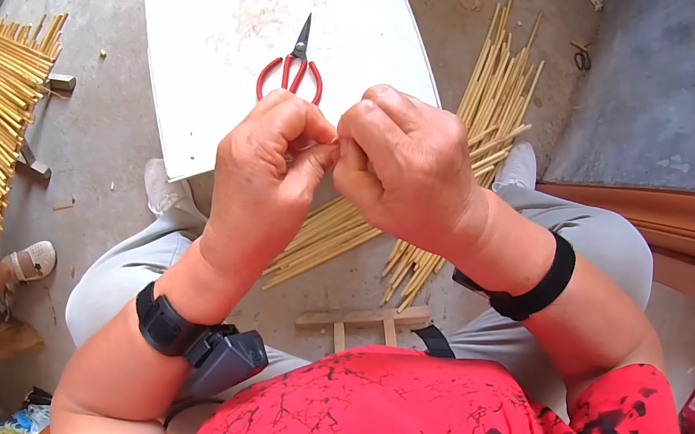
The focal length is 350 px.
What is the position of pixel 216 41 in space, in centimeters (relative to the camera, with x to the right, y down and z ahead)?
(-18.5, -26.5, 44.3)

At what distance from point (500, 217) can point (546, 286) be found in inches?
2.31

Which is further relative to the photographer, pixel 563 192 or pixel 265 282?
pixel 265 282

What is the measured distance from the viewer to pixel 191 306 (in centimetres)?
20.1

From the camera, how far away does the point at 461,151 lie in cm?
18.9

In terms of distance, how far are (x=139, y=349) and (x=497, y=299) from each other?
264 millimetres

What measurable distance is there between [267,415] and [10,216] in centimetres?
102.3

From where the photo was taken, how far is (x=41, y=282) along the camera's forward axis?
0.695 m

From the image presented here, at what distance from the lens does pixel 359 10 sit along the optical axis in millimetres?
450

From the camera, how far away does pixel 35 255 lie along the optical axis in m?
0.642

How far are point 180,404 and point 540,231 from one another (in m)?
0.349

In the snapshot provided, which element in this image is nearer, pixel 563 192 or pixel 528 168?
pixel 563 192

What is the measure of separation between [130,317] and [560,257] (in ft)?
1.023

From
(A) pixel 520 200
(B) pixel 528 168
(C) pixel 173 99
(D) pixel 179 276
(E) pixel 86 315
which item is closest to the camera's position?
(D) pixel 179 276

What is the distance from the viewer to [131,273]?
0.293m

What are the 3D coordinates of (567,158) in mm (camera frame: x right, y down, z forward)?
(494, -132, 654)

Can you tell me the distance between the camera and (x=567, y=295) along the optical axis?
0.209 m

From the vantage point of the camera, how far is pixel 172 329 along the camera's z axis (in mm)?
198

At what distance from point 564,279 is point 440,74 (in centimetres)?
63.2

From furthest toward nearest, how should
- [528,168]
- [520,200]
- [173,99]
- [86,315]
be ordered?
[528,168], [520,200], [173,99], [86,315]

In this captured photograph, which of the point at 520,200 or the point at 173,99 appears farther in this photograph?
the point at 520,200

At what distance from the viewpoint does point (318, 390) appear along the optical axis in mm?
230

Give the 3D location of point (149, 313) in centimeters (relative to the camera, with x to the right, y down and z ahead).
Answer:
(-13.2, 6.5, 20.1)
